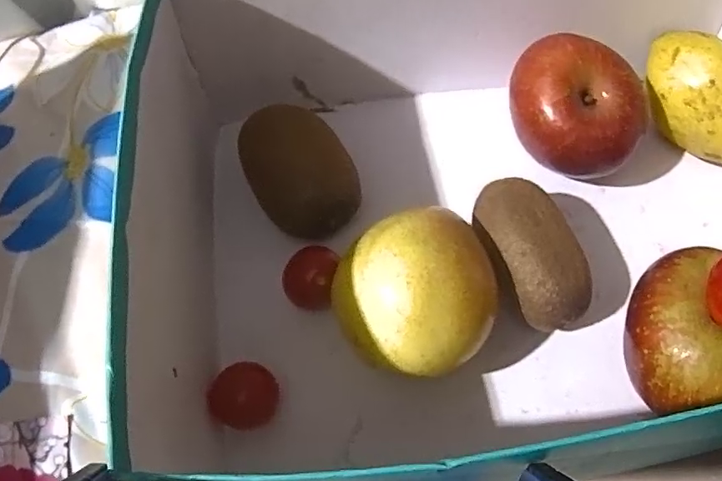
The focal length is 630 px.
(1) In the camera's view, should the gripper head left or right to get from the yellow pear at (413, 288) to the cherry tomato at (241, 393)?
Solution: Left.
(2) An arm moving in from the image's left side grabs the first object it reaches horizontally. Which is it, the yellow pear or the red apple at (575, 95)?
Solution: The yellow pear.
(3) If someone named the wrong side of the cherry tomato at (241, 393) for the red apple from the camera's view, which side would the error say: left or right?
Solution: Left.
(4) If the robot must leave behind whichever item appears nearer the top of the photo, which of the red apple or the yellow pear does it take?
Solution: The yellow pear.
